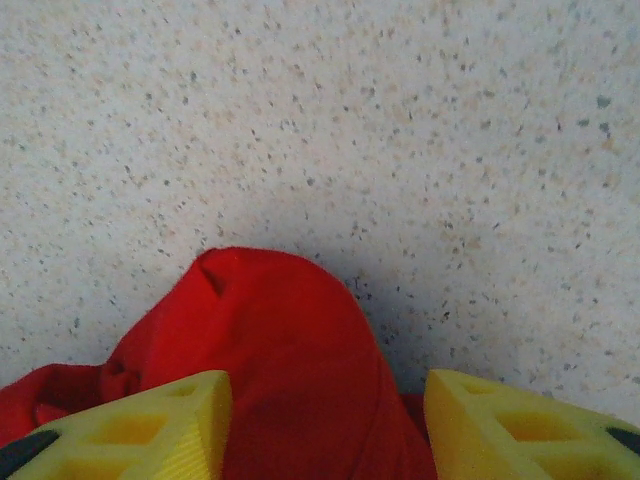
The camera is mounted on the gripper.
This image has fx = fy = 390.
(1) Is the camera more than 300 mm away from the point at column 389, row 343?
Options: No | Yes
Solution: No
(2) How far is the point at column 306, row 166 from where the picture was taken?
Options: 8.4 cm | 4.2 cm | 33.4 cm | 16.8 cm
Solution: 16.8 cm
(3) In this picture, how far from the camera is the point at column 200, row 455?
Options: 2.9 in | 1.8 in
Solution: 2.9 in
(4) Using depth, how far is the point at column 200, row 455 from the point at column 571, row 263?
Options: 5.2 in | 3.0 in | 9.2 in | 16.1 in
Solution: 5.2 in
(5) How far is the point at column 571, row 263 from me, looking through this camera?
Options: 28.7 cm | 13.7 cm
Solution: 13.7 cm
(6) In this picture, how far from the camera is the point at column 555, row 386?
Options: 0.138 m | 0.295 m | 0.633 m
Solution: 0.138 m
